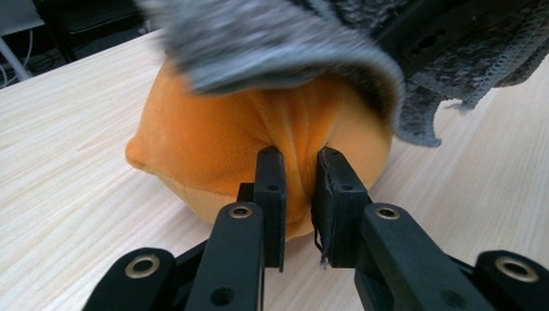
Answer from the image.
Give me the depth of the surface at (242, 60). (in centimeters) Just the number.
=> 6.9
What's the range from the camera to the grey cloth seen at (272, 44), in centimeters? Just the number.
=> 7.1
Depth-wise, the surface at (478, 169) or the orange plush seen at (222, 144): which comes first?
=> orange plush seen at (222, 144)
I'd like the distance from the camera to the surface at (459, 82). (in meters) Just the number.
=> 0.117
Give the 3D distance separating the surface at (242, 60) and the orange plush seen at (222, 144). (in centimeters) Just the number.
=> 4.6
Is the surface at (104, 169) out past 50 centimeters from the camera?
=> No.
